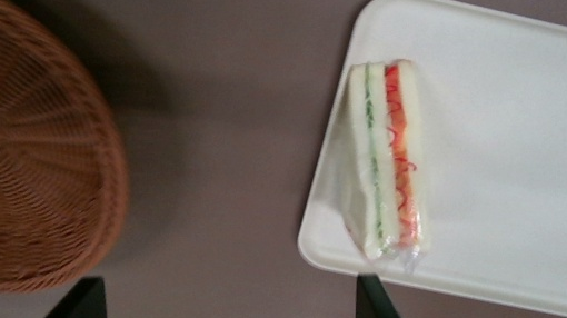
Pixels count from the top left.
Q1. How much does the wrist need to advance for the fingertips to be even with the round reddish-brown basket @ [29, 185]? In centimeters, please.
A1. 23.6

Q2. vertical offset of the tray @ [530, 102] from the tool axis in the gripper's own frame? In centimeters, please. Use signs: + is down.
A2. -5.2

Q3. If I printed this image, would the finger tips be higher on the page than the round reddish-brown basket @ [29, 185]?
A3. no

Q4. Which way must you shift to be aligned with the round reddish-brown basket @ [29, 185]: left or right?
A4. left

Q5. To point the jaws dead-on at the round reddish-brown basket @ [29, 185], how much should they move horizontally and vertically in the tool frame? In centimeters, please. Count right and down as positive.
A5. -22.7, 2.7

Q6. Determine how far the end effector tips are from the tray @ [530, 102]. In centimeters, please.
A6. 28.9

